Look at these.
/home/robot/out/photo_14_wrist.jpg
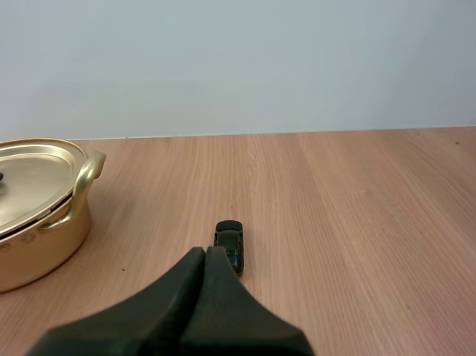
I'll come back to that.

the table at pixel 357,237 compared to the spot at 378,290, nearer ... The spot at 378,290
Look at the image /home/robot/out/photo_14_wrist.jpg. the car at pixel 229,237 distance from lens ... 10.5 inches
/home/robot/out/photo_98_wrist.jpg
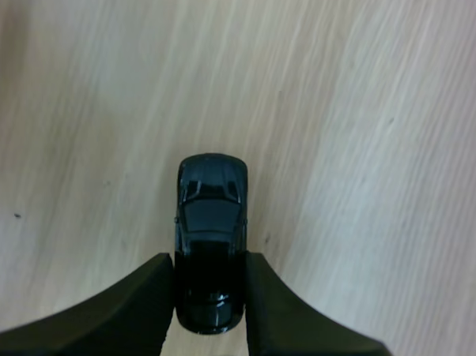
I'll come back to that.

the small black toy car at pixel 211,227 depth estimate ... 4.4 inches
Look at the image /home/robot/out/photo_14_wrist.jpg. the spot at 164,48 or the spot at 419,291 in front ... The spot at 419,291
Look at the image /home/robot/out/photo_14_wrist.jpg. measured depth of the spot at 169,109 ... 18.0 inches
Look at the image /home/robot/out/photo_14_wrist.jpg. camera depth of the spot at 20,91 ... 17.2 inches
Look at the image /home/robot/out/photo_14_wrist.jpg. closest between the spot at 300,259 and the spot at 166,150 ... The spot at 300,259
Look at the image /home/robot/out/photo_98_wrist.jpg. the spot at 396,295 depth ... 5.5 inches
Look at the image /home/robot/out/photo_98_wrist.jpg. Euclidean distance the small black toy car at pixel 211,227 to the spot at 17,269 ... 3.9 inches
